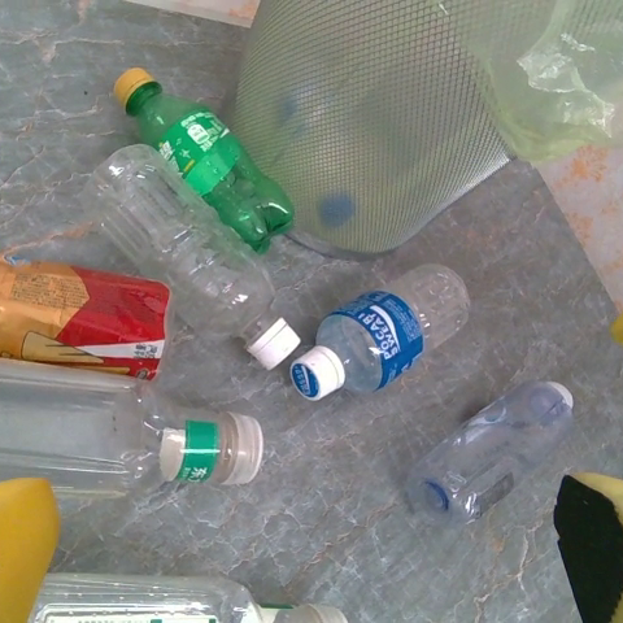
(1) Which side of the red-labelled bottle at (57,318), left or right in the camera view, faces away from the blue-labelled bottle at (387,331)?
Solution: left
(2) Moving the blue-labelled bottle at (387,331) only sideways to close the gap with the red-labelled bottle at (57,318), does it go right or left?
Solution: left
